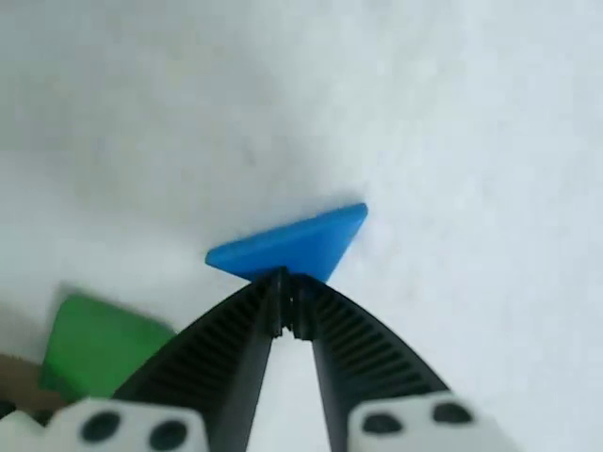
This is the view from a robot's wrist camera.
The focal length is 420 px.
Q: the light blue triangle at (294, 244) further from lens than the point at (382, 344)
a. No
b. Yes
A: b.
